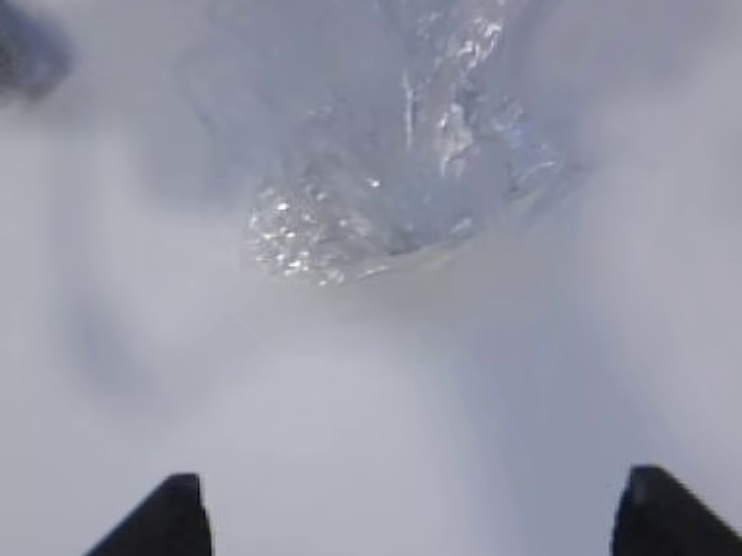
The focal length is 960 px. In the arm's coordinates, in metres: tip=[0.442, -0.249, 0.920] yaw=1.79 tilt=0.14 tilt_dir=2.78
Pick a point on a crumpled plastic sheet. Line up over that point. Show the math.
Crumpled plastic sheet: at (394, 118)
Where the gripper would land: (363, 263)
Gap right in the picture ~ 0.008 m
Gap up in the picture ~ 0.034 m
Picture right, in the arm's axes = (cos(yaw), sin(yaw)) = (cos(1.79), sin(1.79)) = (-0.217, 0.976)
Picture up, in the arm's axes = (-sin(yaw), cos(yaw)) = (-0.976, -0.217)
Move = gap right * picture right + gap up * picture up = 0.008 * (-0.217, 0.976) + 0.034 * (-0.976, -0.217) = (-0.035, 0.000) m
Goal = tip + move = (0.442, -0.249) + (-0.035, 0.000) = (0.407, -0.249) m
Distance to move = sqrt((-0.035)**2 + 0.000**2) = 0.035 m
Lined up to begin with (within 0.02 m)? 0.035 >= 0.02, so no
